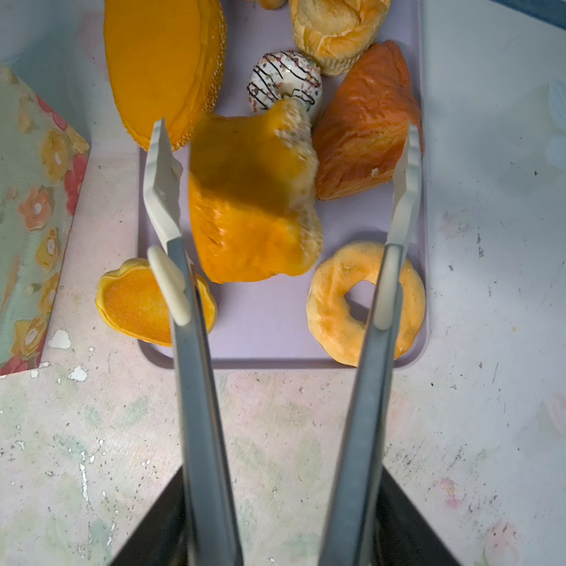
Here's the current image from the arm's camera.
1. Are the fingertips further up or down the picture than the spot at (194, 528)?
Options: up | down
up
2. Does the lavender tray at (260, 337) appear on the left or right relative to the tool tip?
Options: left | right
left
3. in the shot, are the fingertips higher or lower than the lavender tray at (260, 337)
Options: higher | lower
lower
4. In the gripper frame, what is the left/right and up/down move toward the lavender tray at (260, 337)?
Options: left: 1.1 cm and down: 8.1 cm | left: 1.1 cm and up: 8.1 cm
left: 1.1 cm and down: 8.1 cm
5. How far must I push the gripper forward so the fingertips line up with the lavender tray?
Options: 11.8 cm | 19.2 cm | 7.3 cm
19.2 cm
